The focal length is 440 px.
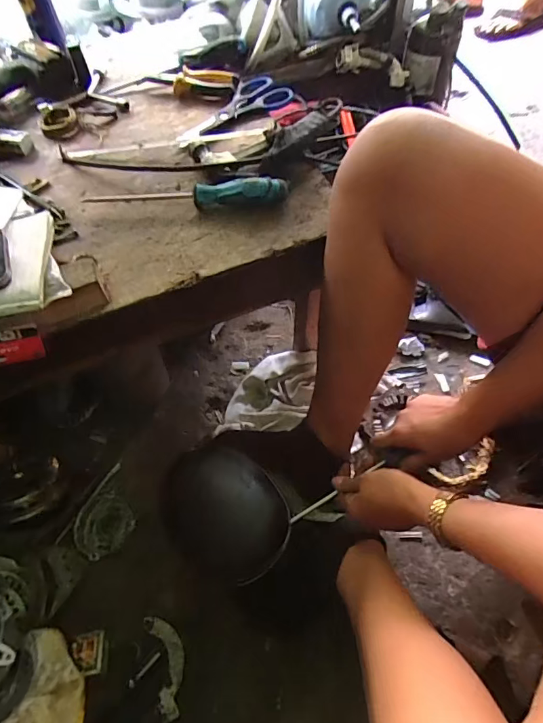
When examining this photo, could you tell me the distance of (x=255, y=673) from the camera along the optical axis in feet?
1.810

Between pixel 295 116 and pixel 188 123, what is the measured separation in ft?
1.304

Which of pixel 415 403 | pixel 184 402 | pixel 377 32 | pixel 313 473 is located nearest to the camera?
pixel 415 403

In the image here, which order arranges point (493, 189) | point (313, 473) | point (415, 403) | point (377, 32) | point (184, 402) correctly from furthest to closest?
point (377, 32)
point (184, 402)
point (313, 473)
point (415, 403)
point (493, 189)

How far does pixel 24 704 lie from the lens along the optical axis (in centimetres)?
42.6

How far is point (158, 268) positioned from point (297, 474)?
14.01 inches

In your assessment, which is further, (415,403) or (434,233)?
(415,403)

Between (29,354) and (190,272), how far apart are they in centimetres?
18.7

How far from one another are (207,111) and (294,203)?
0.250 m

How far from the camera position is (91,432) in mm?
720

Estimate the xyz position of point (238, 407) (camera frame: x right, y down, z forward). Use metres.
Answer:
(-0.057, 0.079, 0.744)

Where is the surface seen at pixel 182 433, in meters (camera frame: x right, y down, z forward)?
(-0.152, 0.122, 0.727)

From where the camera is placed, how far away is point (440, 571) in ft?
1.992

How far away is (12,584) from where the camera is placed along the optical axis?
509 mm

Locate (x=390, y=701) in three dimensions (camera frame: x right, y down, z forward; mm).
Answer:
(92, 264, 338)

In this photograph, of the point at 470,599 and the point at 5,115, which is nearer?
the point at 470,599

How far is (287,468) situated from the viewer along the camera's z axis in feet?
2.110

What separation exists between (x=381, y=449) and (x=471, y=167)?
1.048 feet

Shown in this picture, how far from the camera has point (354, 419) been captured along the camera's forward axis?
0.563 m

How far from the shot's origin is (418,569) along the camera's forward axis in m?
0.607

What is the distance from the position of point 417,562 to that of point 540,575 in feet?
1.048

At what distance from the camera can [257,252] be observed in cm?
48.9

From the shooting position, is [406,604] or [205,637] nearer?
[406,604]
